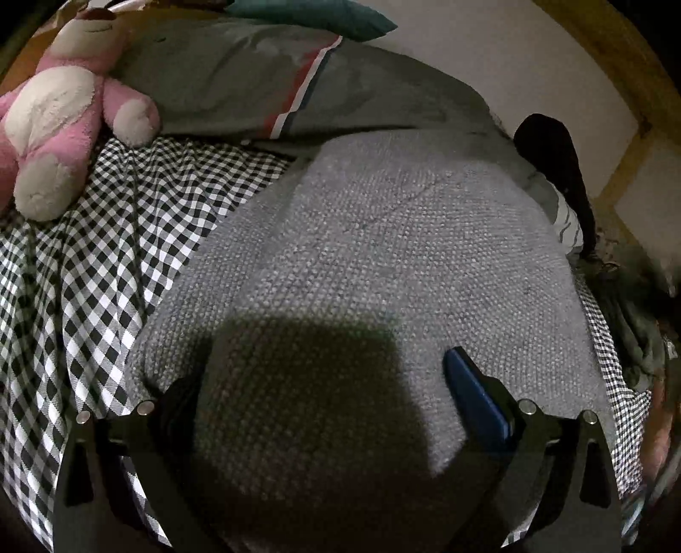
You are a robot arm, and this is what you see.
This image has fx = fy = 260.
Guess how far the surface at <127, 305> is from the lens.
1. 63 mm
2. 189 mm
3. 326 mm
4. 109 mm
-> 4. 109 mm
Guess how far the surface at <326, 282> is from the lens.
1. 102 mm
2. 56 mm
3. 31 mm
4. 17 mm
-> 1. 102 mm
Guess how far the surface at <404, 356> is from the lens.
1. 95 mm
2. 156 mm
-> 1. 95 mm
